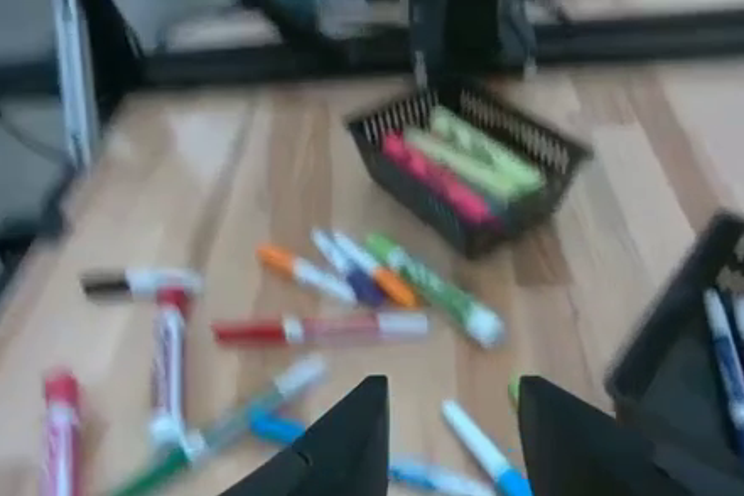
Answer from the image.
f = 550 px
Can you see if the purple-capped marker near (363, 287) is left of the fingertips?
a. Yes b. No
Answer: a. Yes
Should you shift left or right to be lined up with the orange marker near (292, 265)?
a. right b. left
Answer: b. left
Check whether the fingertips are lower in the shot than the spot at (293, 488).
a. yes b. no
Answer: b. no
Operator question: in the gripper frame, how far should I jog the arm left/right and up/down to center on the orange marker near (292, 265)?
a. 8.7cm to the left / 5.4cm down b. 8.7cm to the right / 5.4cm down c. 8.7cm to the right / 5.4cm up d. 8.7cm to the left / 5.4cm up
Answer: a. 8.7cm to the left / 5.4cm down
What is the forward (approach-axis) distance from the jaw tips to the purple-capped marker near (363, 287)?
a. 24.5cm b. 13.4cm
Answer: a. 24.5cm
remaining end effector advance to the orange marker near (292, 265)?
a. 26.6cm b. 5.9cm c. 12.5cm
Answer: a. 26.6cm
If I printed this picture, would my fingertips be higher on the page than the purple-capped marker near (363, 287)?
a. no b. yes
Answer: a. no
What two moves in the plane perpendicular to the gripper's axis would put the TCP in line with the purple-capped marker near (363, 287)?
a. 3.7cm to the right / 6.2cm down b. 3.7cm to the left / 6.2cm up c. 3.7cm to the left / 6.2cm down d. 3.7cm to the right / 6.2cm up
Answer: c. 3.7cm to the left / 6.2cm down
